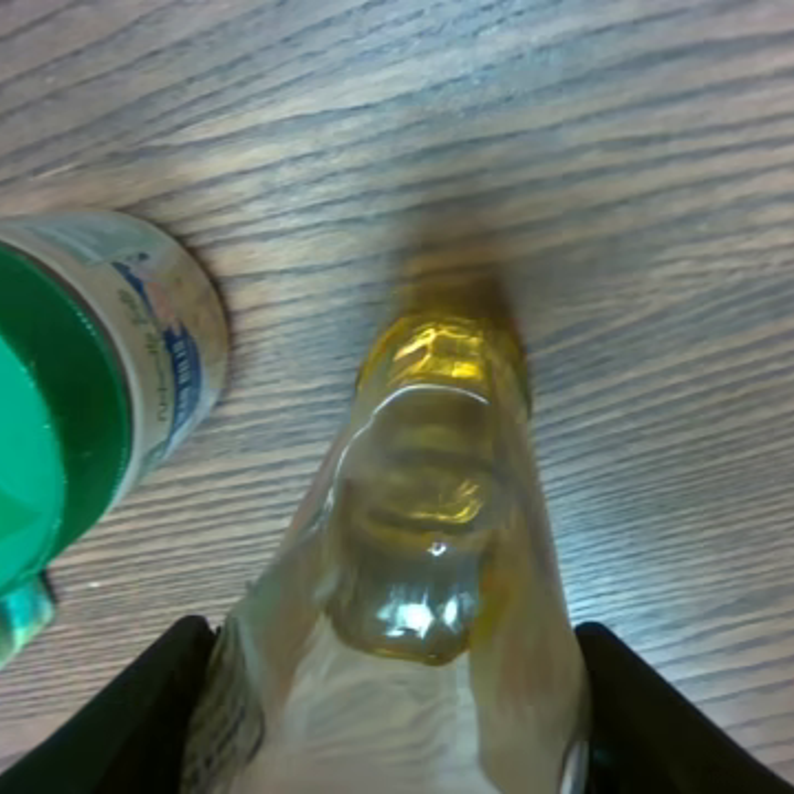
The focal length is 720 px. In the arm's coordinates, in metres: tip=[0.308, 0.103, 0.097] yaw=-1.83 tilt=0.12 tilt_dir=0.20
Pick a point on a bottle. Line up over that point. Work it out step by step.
Bottle: pixel (400, 680)
Where the gripper would land: (437, 400)
Gap right in the image ≈ 0.000 m
Gap up in the image ≈ 0.012 m (as if seen from straight overhead; perspective puts the point's pixel below the landing spot)
Image right, in the arm's axes = (cos(yaw), sin(yaw)) = (cos(-1.83), sin(-1.83)) = (-0.256, -0.967)
Image up, in the arm's axes = (-sin(yaw), cos(yaw)) = (0.967, -0.256)
Move = gap right × image right + gap up × image up = 0.000 × (-0.256, -0.967) + 0.012 × (0.967, -0.256) = (0.012, -0.003) m
Goal = tip + move = (0.308, 0.103) + (0.012, -0.003) = (0.320, 0.100) m
Distance to move = √(0.012² + (-0.003)²) = 0.012 m
Lined up before moving (within 0.02 m)? 0.012 < 0.02, so yes
